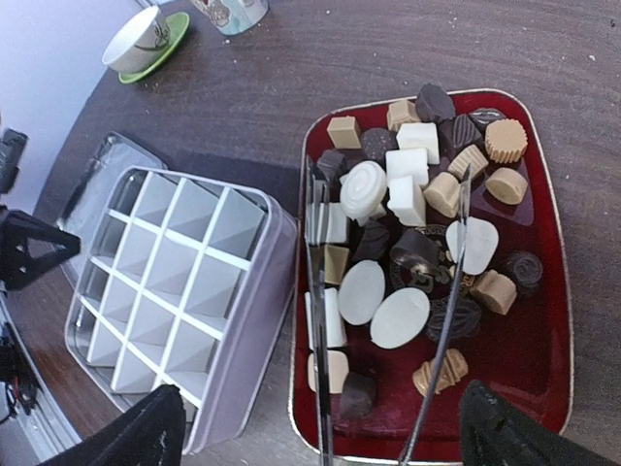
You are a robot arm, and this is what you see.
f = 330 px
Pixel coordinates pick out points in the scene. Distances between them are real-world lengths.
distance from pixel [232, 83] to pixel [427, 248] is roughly 10.9 inches
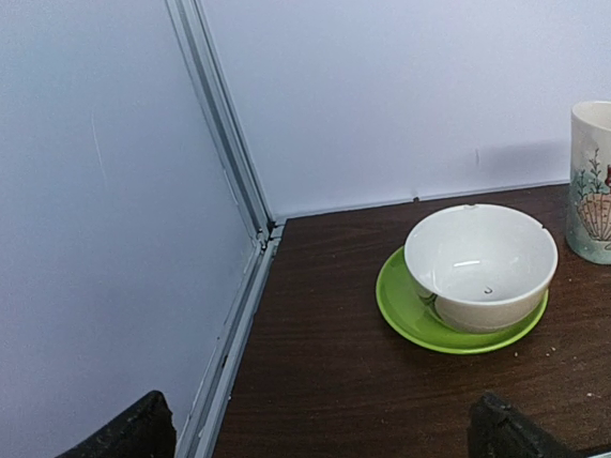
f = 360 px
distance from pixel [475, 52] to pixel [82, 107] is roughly 16.4 inches
